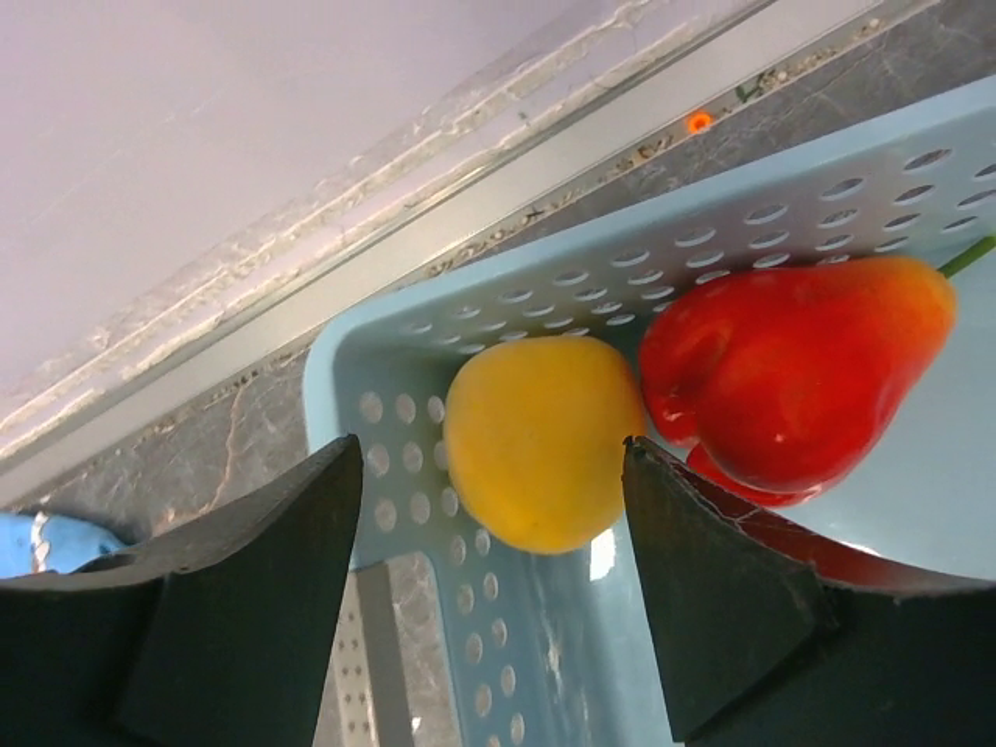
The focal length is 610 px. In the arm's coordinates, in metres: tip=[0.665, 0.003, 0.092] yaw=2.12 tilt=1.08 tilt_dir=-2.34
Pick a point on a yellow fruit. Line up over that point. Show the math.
Yellow fruit: at (545, 411)
Going straight down, the gripper lands at: (500, 444)
Error right in the image ≈ 0.011 m
Error up in the image ≈ 0.008 m
Image right, in the arm's axes = (cos(yaw), sin(yaw)) = (cos(2.12), sin(2.12)) = (-0.522, 0.853)
Image up, in the arm's axes = (-sin(yaw), cos(yaw)) = (-0.853, -0.522)
Move = error right × image right + error up × image up = 0.011 × (-0.522, 0.853) + 0.008 × (-0.853, -0.522) = (-0.013, 0.005) m
Goal = tip + move = (0.665, 0.003) + (-0.013, 0.005) = (0.652, 0.008) m
Length of the move = √((-0.013)² + 0.005²) = 0.014 m
Lined up to begin with (within 0.02 m)? 0.014 < 0.02, so yes
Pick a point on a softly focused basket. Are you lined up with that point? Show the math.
Softly focused basket: at (548, 638)
Going straight down, the gripper lands at: (500, 444)
Error right in the image ≈ -0.011 m (as if seen from straight overhead; perspective puts the point's pixel right of the landing spot)
Error up in the image ≈ -0.065 m
Image right, in the arm's axes = (cos(yaw), sin(yaw)) = (cos(2.12), sin(2.12)) = (-0.522, 0.853)
Image up, in the arm's axes = (-sin(yaw), cos(yaw)) = (-0.853, -0.522)
Move = error right × image right + error up × image up = -0.011 × (-0.522, 0.853) + (-0.065) × (-0.853, -0.522) = (0.061, 0.025) m
Goal = tip + move = (0.665, 0.003) + (0.061, 0.025) = (0.726, 0.028) m
Length of the move = √(0.061² + 0.025²) = 0.066 m
Lined up (within 0.02 m)? 0.066 ≥ 0.02, so no
